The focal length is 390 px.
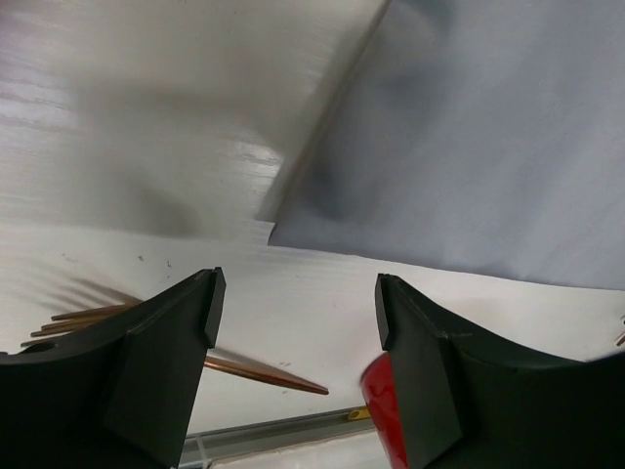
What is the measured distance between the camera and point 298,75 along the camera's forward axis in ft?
0.413

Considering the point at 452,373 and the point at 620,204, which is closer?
the point at 452,373

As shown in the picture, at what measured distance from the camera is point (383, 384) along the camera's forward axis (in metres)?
0.282

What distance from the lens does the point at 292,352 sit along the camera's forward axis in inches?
9.59

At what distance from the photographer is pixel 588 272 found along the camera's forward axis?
0.314m

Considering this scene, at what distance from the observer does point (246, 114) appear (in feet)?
0.423

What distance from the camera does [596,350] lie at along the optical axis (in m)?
0.497

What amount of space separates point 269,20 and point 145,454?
0.395 feet

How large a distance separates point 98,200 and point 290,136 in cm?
7.1

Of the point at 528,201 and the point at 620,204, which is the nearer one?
the point at 528,201

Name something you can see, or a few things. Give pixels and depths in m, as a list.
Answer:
- fork handle [264, 374]: 0.244 m

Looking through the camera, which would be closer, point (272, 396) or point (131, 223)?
point (131, 223)

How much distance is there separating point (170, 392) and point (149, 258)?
0.067 meters

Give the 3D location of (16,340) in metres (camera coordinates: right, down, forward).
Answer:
(-0.125, 0.043, 0.160)

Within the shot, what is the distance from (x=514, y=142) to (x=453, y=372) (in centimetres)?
14.6

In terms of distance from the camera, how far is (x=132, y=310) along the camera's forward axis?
4.02 inches

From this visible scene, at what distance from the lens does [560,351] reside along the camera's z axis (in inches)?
17.50

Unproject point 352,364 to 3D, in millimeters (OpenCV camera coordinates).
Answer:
(29, 94, 284)
